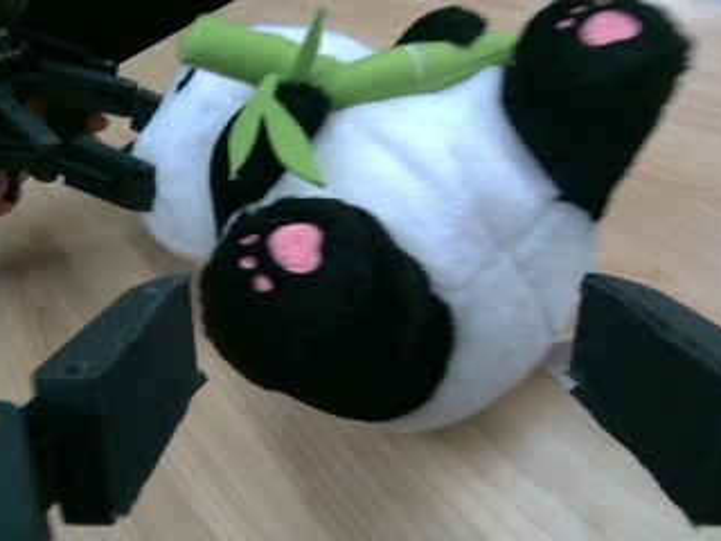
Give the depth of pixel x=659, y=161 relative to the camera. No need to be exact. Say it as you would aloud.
Twenty-seven centimetres.
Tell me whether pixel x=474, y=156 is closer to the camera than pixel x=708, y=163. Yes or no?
Yes.
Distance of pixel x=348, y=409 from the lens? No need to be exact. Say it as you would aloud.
Thirteen centimetres.
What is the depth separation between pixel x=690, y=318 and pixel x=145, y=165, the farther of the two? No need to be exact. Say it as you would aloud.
Fourteen centimetres.
